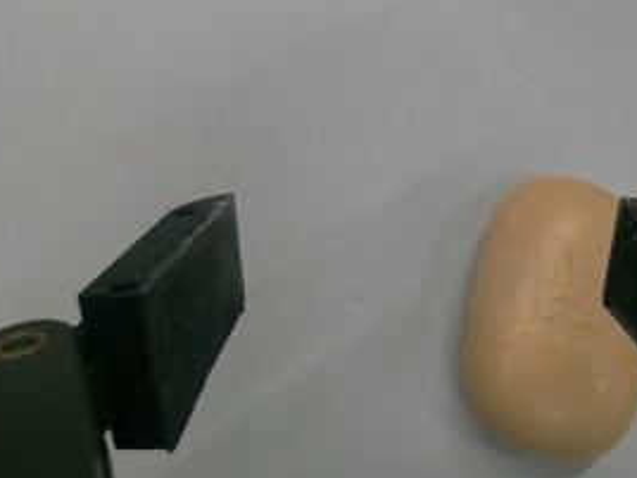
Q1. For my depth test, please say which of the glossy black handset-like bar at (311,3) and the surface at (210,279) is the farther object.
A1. I don't see any glossy black handset-like bar in this image.

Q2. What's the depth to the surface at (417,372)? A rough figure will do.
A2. 17cm.

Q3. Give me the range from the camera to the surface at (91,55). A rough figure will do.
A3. About 22cm from the camera.

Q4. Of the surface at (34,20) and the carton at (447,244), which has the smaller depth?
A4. I can't find the carton in this picture.

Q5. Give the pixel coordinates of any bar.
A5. (547,322)

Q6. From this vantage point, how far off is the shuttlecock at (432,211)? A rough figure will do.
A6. There isn't a shuttlecock in this view.

